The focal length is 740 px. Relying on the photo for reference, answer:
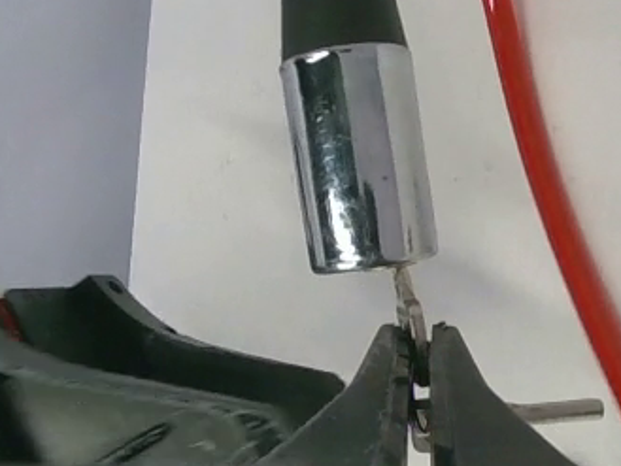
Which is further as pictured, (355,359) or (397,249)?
(355,359)

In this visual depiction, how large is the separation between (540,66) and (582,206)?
6.5 centimetres

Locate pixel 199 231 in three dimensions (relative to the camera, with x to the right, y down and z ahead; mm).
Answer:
(-85, -1, 595)

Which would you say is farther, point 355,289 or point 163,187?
point 163,187

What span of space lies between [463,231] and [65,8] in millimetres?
502

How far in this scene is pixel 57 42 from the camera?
712 millimetres

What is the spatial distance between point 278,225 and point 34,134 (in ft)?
1.098

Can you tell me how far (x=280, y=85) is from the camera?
0.492 m

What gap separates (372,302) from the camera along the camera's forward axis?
413 mm

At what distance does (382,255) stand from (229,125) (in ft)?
1.432

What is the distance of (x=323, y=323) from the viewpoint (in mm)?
455

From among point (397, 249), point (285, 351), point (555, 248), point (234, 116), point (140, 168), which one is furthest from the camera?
point (140, 168)

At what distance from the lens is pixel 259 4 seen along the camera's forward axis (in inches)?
20.18

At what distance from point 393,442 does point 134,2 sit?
71.7 centimetres

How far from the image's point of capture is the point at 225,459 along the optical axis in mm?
216

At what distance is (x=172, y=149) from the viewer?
0.634 metres

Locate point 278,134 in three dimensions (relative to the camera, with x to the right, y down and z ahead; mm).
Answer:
(-19, -64, 494)

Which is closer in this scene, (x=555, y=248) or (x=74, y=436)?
(x=74, y=436)

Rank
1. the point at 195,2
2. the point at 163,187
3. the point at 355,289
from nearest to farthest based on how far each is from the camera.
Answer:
the point at 355,289
the point at 195,2
the point at 163,187

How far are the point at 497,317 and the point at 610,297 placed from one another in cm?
6.4

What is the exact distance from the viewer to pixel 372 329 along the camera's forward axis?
16.26 inches

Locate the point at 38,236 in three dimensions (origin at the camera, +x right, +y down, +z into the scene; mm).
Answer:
(-256, 4, 751)

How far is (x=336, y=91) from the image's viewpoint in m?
0.130
